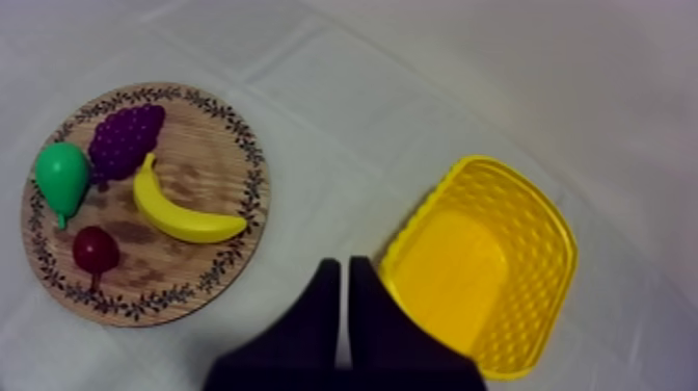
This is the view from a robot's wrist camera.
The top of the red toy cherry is 1.6 inches above the table.
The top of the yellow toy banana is 1.5 inches above the table.
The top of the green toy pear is 2.2 inches above the table.
